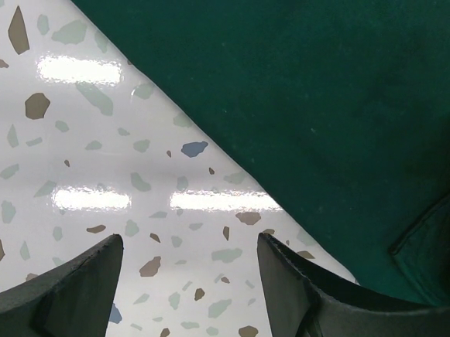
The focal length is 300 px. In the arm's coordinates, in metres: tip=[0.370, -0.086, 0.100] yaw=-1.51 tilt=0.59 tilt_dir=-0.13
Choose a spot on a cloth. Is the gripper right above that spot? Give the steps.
Cloth: at (419, 233)
Spot straight below the gripper: (180, 191)
Offset right in the image ~ 0.210 m
Offset up in the image ~ -0.043 m
Image right, in the arm's axes = (cos(yaw), sin(yaw)) = (cos(-1.51), sin(-1.51)) = (0.061, -0.998)
Image up, in the arm's axes = (-sin(yaw), cos(yaw)) = (0.998, 0.061)
Move = offset right * image right + offset up * image up = 0.210 * (0.061, -0.998) + (-0.043) * (0.998, 0.061) = (-0.030, -0.212) m
Goal = tip + move = (0.370, -0.086) + (-0.030, -0.212) = (0.340, -0.298) m
Distance to move = sqrt((-0.030)**2 + (-0.212)**2) = 0.214 m
Lined up (within 0.02 m)? 0.214 >= 0.02, so no
